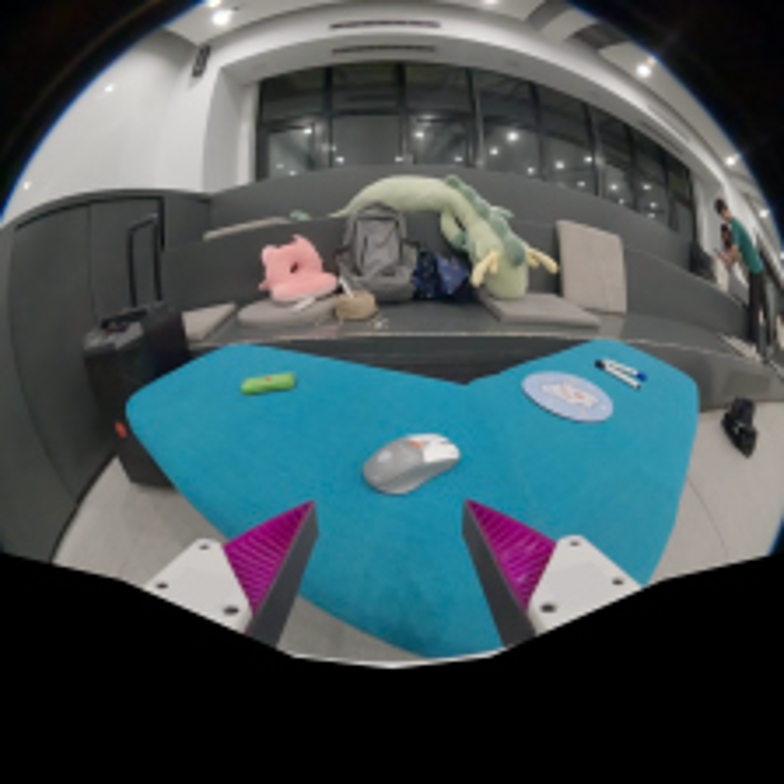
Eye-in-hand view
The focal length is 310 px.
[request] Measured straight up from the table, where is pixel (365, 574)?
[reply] 0.0 inches.
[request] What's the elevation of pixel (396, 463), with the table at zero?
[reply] 1.1 inches.
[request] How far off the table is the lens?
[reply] 10.7 inches.
